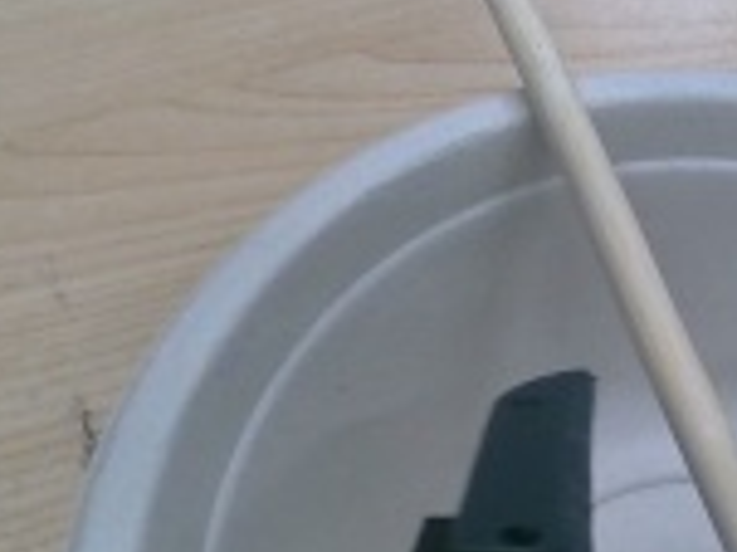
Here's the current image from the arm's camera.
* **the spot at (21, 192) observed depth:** 19.7 cm.
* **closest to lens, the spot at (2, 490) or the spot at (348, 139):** The spot at (2, 490).
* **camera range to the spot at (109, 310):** 18.0 cm.
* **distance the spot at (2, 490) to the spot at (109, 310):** 3.3 cm.
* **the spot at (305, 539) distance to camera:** 12.8 cm.
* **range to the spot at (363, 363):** 13.3 cm.
